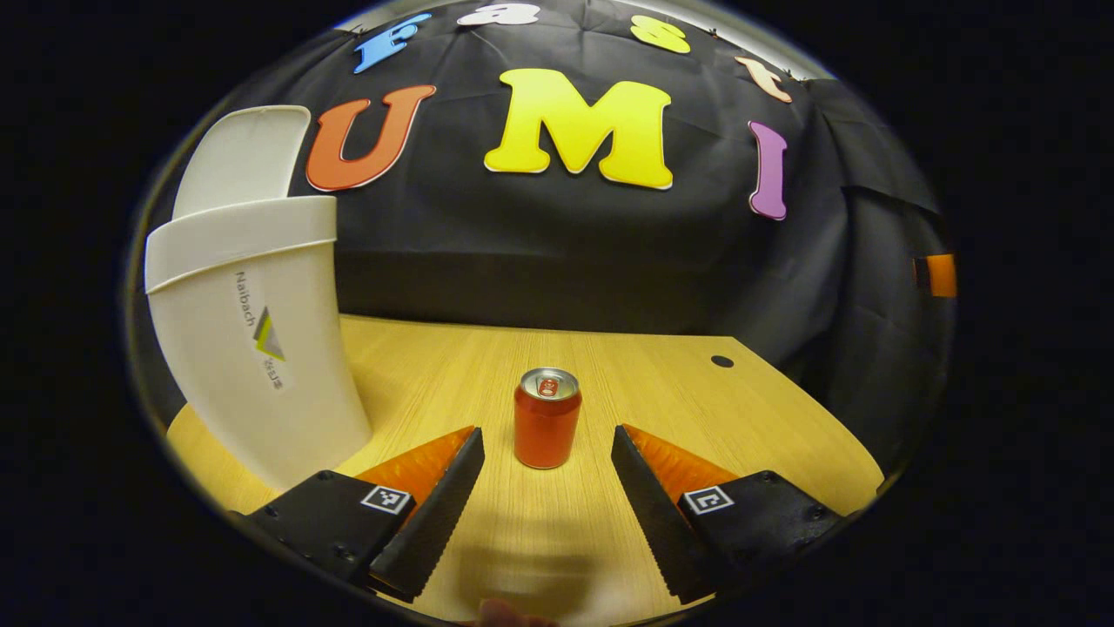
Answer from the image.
Input: Confirm or deny: the red pop can is wider than 11cm.
(A) Yes
(B) No
Output: (B)
